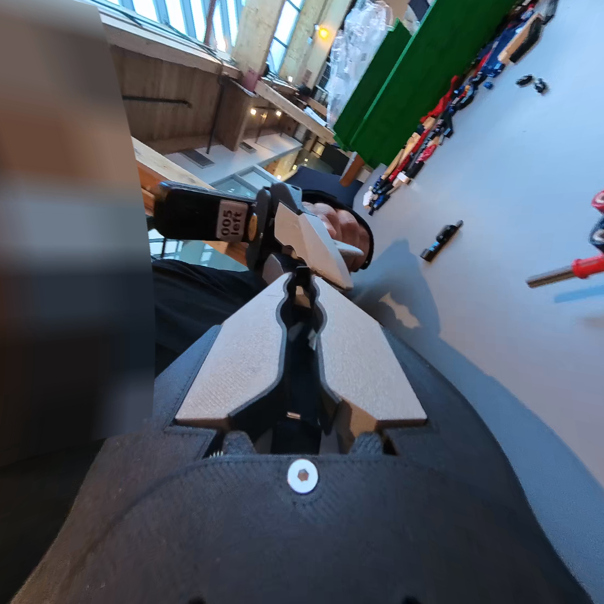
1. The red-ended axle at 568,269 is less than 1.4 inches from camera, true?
Nope.
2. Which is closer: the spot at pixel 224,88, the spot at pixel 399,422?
spot at pixel 399,422
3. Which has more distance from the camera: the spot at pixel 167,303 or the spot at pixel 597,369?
spot at pixel 167,303
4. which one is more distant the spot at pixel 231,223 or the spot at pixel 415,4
spot at pixel 415,4
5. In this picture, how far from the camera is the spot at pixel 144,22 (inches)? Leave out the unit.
122.5
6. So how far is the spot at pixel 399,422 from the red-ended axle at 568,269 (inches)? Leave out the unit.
3.3
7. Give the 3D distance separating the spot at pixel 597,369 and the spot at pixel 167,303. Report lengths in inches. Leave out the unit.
15.1
